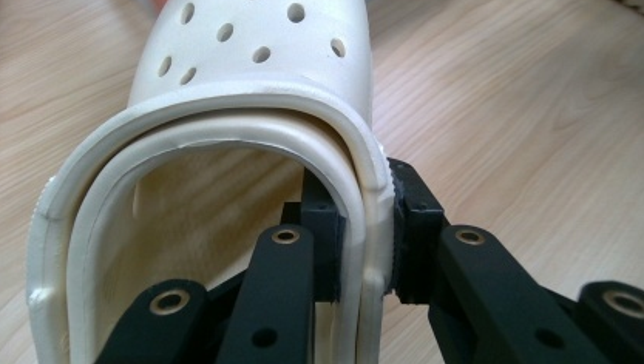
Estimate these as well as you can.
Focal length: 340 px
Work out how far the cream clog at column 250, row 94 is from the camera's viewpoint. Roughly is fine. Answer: Somewhere near 3 inches.
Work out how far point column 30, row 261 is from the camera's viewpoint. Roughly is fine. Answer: Somewhere near 3 inches.
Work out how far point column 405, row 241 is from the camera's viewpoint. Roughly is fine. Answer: Somewhere near 3 inches.
